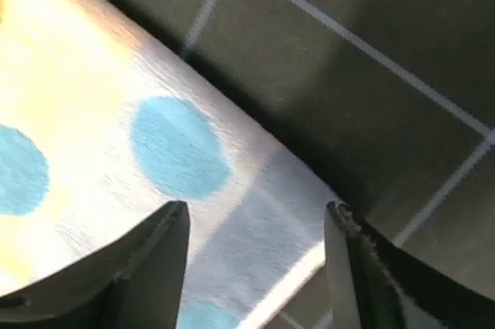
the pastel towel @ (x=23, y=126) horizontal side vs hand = left
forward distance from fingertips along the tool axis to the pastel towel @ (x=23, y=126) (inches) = 2.7
